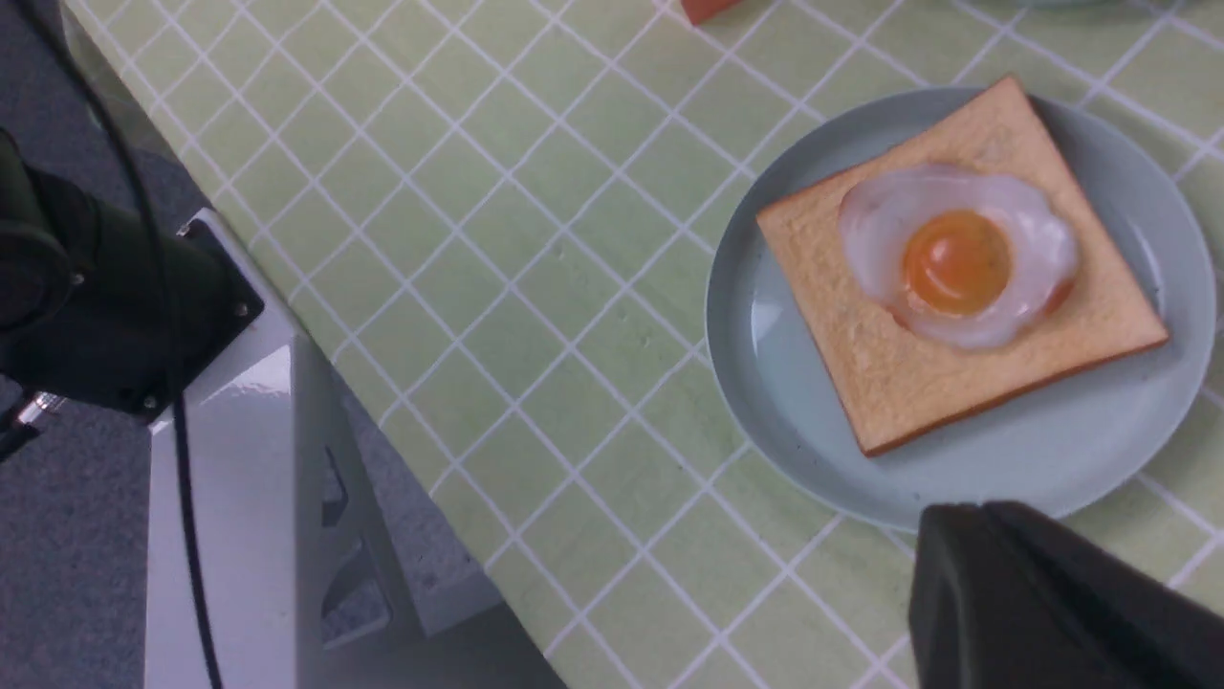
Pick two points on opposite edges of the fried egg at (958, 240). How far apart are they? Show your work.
True span ≈ 6.5 cm
Edges: (941, 340), (970, 172)
Span in the image = √((970 - 941)² + (340 - 172)²) = 170 px
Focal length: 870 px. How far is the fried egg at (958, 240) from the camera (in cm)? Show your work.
Depth = focal length × true span / span in the image = 870 × 6.5 / 170 = 33.3 cm
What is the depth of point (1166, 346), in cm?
31.9
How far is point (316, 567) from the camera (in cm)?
46.0
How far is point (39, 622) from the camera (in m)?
1.365
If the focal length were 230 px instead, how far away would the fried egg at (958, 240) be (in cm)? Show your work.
Depth = focal length × true span / span in the image = 230 × 6.5 / 170 = 8.8 cm
